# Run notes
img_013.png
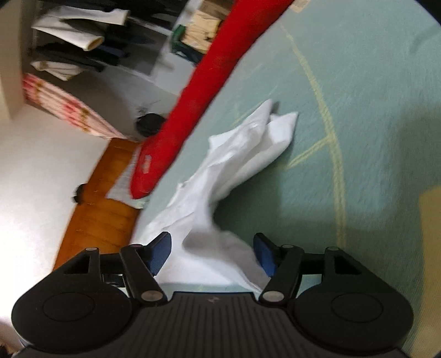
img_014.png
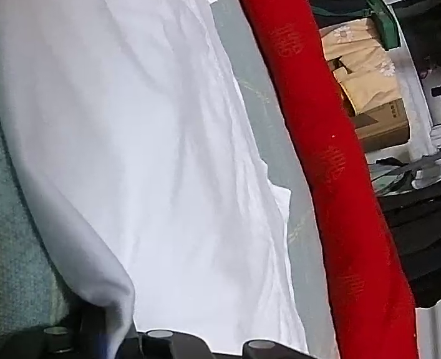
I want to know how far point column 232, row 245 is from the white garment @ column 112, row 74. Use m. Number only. 0.09
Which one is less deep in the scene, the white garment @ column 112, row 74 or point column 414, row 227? white garment @ column 112, row 74
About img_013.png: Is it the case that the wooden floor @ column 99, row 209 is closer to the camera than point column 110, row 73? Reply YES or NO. YES
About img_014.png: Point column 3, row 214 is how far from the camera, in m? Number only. 0.10
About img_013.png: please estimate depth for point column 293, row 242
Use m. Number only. 0.13
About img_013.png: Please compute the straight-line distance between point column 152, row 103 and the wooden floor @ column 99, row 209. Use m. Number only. 1.53
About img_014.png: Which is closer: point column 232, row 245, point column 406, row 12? point column 232, row 245
